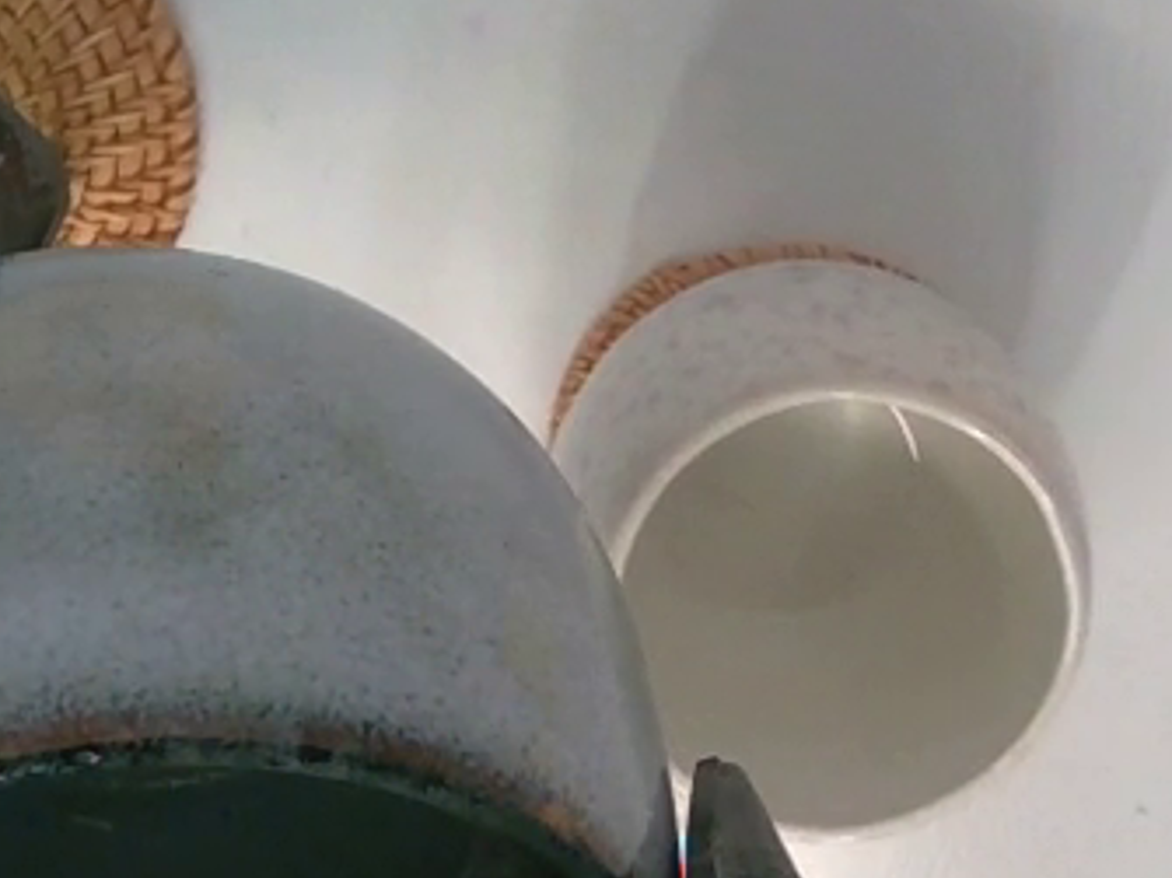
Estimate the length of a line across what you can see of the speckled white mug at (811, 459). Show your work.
True size ≈ 9.7 cm
Opposite edges: (738, 267), (942, 803)
Apparent size = sqrt((942 - 738)^2 + (803 - 267)^2) = 574 px
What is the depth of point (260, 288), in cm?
12.4
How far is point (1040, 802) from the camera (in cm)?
35.7
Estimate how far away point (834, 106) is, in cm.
29.9
